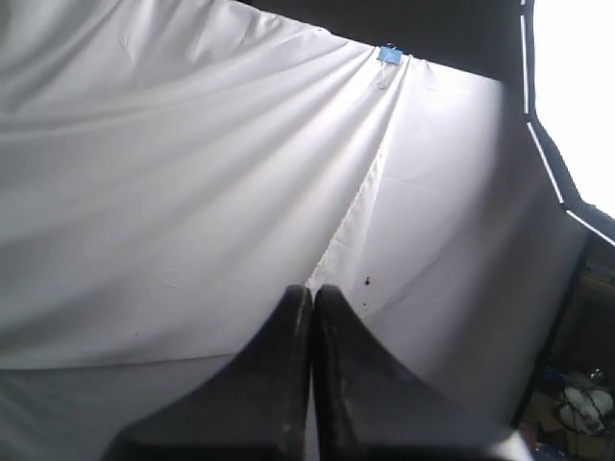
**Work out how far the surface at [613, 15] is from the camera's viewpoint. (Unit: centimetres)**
It's roughly 78.4cm from the lens.

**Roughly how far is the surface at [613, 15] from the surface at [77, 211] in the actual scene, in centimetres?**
About 116.3cm, straight-line.

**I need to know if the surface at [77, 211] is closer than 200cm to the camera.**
Yes.

